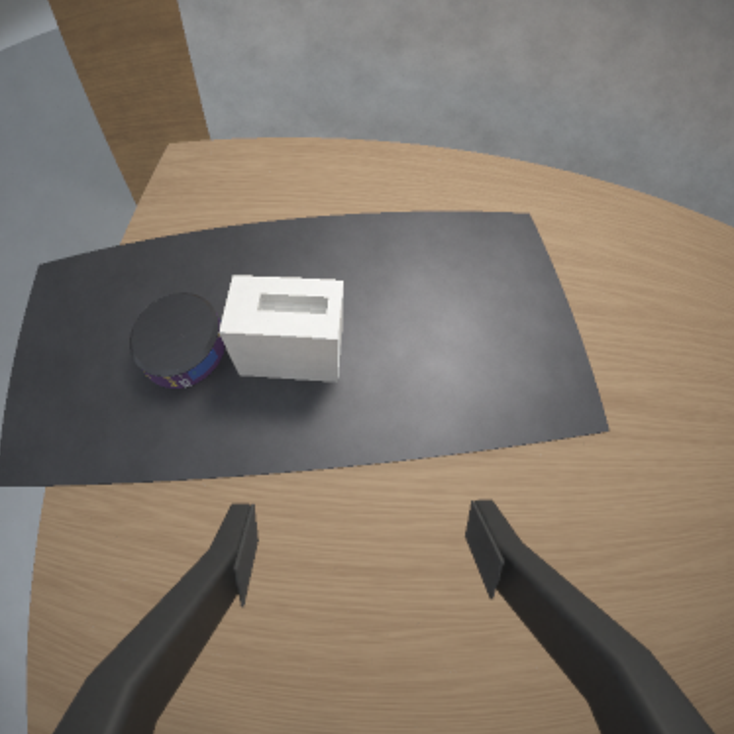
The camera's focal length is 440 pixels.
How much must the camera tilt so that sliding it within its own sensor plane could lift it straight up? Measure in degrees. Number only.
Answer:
64
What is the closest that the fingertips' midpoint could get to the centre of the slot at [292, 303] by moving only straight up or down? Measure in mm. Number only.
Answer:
173
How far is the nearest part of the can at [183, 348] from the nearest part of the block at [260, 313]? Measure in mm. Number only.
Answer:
17
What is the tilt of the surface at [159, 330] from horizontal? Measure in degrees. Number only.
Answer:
0
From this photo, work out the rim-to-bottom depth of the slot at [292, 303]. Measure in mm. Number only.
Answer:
12
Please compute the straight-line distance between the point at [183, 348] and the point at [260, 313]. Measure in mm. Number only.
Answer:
84
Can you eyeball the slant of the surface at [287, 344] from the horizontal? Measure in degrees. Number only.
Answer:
88
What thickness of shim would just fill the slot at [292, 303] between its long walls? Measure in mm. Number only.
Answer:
16
